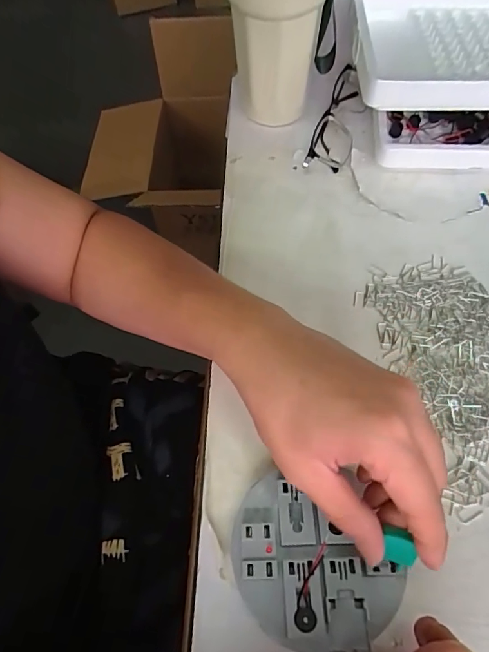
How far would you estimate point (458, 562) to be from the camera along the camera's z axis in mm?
265

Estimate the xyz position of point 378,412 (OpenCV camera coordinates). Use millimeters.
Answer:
(60, 39, 194)

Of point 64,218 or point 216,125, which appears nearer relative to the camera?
point 64,218

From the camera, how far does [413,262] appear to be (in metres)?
0.375

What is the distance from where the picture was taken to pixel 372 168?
0.423 meters

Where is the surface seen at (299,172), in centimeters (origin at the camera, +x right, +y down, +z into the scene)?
(5.4, -15.1, 43.1)

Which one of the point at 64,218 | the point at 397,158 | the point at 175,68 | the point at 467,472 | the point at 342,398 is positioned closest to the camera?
the point at 342,398

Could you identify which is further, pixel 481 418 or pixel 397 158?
pixel 397 158

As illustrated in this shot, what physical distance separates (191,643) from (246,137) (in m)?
0.440

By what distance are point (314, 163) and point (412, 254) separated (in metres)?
0.130

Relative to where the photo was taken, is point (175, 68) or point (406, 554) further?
point (175, 68)

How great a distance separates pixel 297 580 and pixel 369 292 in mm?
222

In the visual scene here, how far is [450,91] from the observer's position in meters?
0.353

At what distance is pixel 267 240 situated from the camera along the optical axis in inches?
15.66

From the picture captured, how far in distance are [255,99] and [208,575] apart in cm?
42.6

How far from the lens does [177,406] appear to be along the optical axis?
416 mm

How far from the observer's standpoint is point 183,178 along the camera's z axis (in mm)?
1048

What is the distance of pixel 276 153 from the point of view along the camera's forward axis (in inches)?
17.40

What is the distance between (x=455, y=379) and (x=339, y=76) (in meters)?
0.352

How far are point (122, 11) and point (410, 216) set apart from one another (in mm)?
2060

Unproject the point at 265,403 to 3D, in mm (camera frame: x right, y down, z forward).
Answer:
(11, 41, 223)

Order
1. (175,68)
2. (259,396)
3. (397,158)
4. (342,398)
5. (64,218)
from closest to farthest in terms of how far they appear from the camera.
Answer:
(342,398), (259,396), (64,218), (397,158), (175,68)

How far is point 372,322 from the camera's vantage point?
0.351 m
